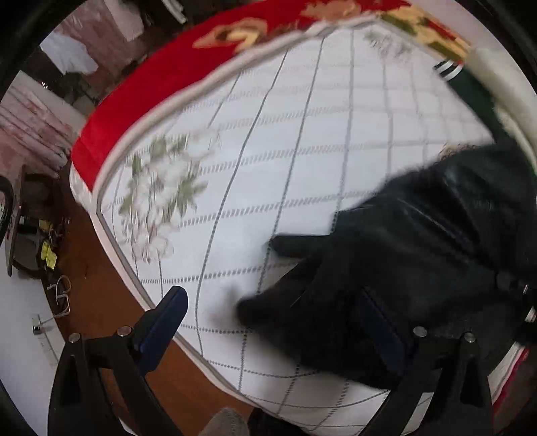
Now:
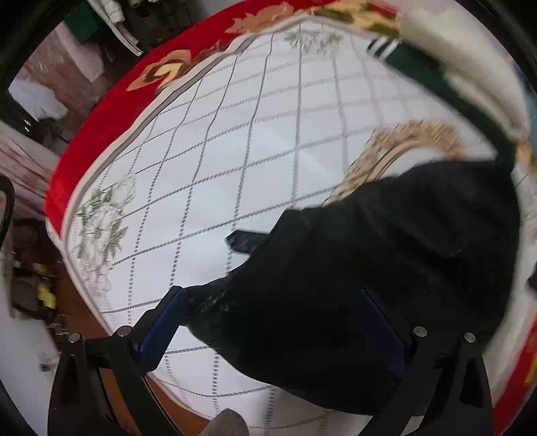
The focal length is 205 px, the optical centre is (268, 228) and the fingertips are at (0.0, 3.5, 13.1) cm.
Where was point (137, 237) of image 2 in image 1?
[223, 196]
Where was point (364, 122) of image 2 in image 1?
[437, 135]
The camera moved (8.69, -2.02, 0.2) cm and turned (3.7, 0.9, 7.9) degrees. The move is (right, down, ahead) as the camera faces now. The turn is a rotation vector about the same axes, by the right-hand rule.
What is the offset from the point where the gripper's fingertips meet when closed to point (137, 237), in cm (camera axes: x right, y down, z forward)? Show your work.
Match in image 1: (223, 196)
Lens distortion: too large to triangulate
Depth by eye ≈ 17.7 cm
Right of the camera ≈ -13.4 cm
Down from the camera ≈ 0.9 cm
Offset = (right, down, depth) − fingertips = (-13.4, 0.9, 17.7) − (0.0, 3.5, 13.1) = (-13.4, -2.6, 4.6) cm
Would closing now pinch that exact spot? no
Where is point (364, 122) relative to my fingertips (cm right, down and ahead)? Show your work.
Match in image 1: (437, 135)
Lens distortion: too large to triangulate
Depth by eye ≈ 17.9 cm
Right of the camera ≈ 10.3 cm
Down from the camera ≈ -11.3 cm
Offset = (right, down, depth) − fingertips = (10.3, -11.3, 17.9) − (0.0, 3.5, 13.1) = (10.3, -14.8, 4.8) cm
Would closing now pinch that exact spot? no
